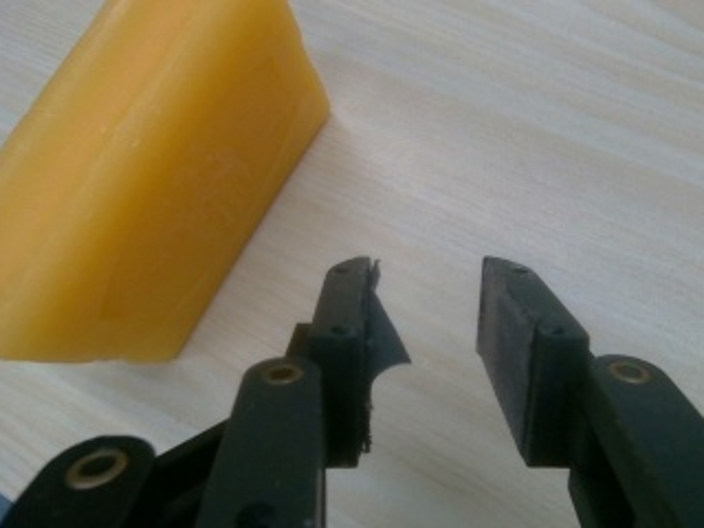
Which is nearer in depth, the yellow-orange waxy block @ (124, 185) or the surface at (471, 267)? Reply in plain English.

Between the yellow-orange waxy block @ (124, 185) and the surface at (471, 267), the lens is nearest to the yellow-orange waxy block @ (124, 185).

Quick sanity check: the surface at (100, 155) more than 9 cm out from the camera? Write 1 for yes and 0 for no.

1

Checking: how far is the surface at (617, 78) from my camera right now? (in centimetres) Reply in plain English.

Looking through the camera, the surface at (617, 78) is about 15.8 cm away.

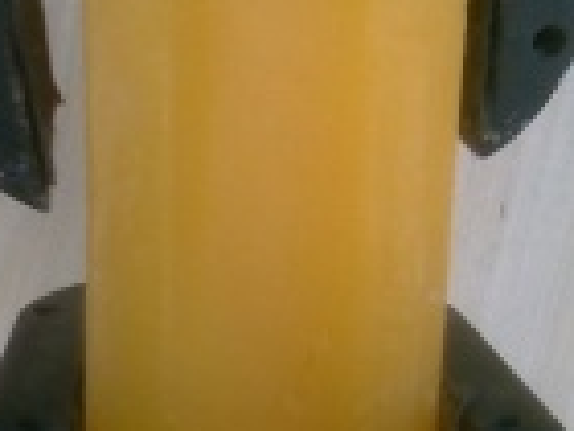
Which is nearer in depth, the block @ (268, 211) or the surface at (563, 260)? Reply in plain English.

Between the block @ (268, 211) and the surface at (563, 260), the lens is nearest to the block @ (268, 211).

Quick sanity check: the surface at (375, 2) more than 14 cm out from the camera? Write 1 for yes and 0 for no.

0

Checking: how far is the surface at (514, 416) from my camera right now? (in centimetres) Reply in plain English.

Looking through the camera, the surface at (514, 416) is about 7.5 cm away.

